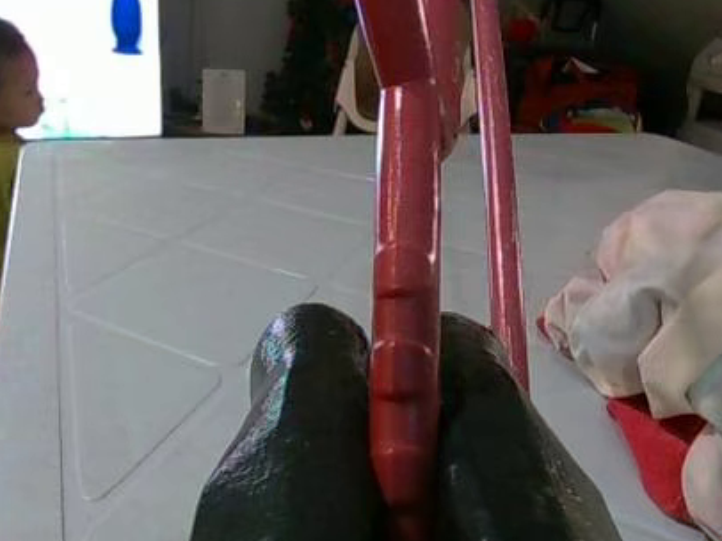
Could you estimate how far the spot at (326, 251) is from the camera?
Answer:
462 mm
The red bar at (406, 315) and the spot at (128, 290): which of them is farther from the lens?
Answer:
The spot at (128, 290)
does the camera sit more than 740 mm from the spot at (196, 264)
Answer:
No
